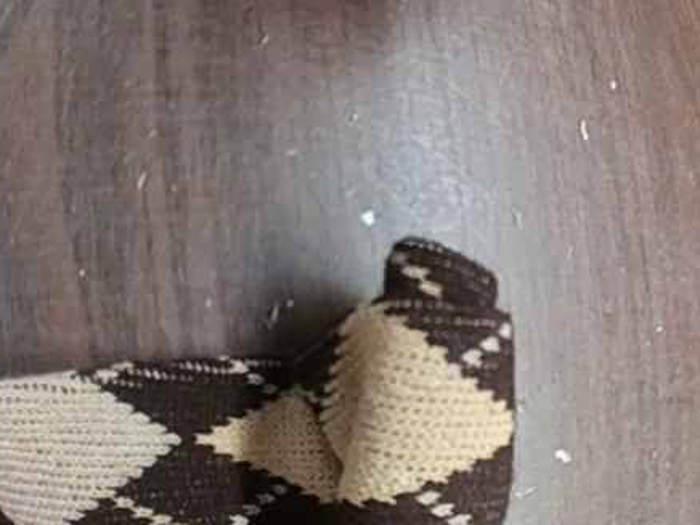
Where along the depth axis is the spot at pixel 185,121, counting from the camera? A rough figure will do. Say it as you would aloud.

Four inches.

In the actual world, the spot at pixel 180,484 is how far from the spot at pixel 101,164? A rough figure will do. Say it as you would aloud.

Two inches.

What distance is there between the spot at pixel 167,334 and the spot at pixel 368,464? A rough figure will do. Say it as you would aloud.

Two inches.

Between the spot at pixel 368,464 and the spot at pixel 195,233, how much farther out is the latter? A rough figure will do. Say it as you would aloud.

One inch.

